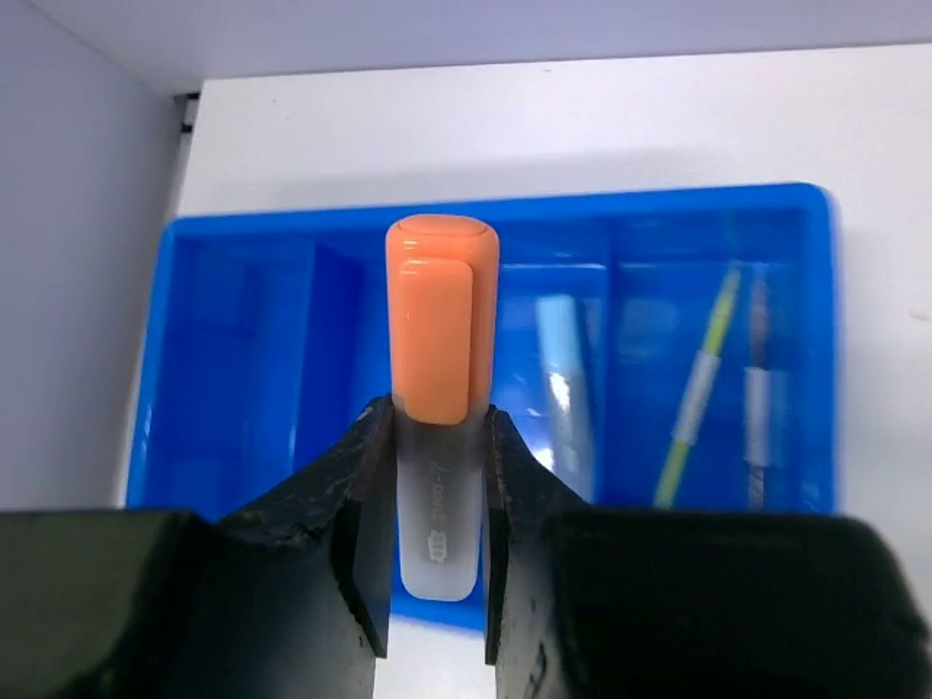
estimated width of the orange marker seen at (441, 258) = 0.8 in.
